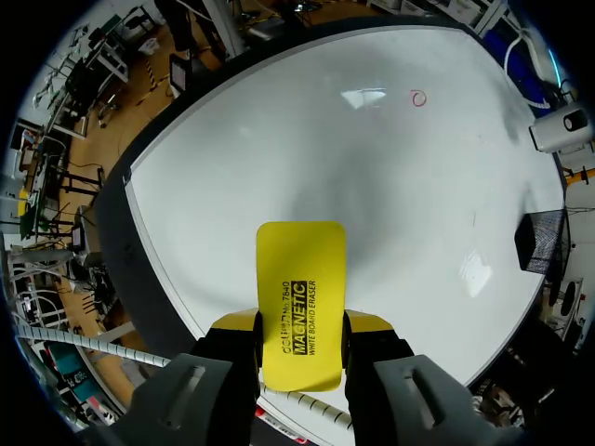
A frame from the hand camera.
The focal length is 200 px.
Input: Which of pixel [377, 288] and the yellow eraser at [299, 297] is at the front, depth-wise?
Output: Looking at pixel [377, 288] and the yellow eraser at [299, 297], what sits nearer the lens is the yellow eraser at [299, 297].
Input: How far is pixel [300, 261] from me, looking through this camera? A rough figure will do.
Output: The depth of pixel [300, 261] is 9 centimetres.
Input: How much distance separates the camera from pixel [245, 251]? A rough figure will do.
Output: The distance between the lens and pixel [245, 251] is 18 centimetres.
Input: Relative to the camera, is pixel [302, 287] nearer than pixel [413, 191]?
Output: Yes
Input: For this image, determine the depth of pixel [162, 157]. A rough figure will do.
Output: From the viewpoint of this photo, pixel [162, 157] is 19 centimetres away.
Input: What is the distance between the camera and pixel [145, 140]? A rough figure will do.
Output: The z-distance from the camera to pixel [145, 140] is 19 centimetres.
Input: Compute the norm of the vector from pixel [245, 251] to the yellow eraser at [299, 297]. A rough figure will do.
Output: The actual distance between pixel [245, 251] and the yellow eraser at [299, 297] is close to 10 centimetres.
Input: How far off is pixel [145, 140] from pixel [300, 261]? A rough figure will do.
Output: Pixel [300, 261] and pixel [145, 140] are 28 centimetres apart.
